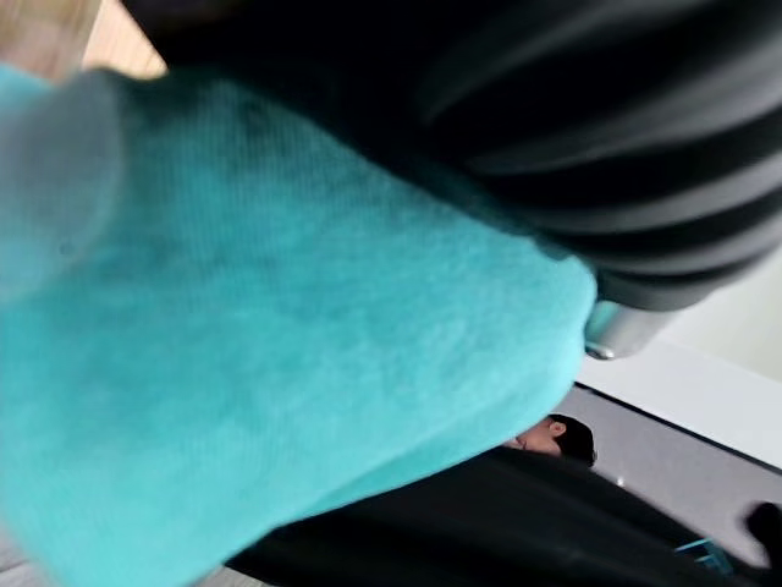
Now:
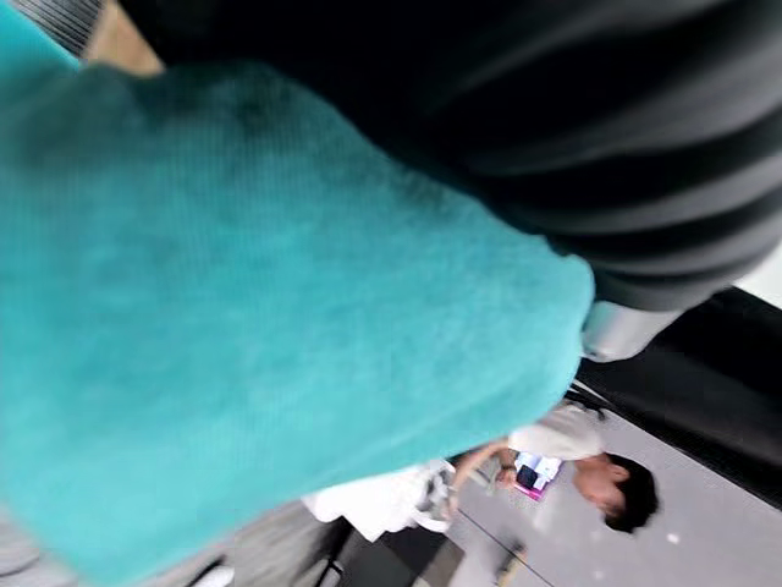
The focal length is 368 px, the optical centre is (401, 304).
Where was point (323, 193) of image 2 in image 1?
moved
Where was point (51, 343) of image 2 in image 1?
moved
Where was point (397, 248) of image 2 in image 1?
moved
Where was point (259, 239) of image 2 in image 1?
moved
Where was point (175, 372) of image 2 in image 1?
moved
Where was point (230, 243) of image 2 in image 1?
moved
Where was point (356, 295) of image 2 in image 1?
moved
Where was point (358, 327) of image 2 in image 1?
moved
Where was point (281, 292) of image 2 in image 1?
moved
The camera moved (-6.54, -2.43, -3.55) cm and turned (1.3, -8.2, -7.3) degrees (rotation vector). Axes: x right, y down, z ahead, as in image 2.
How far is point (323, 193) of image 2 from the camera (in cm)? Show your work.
Same point in image 1: it moved, so can't triangulate
Depth by eye ≈ 6.7 cm
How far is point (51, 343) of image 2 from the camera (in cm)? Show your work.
Same point in image 1: it moved, so can't triangulate
Depth by eye ≈ 6.0 cm
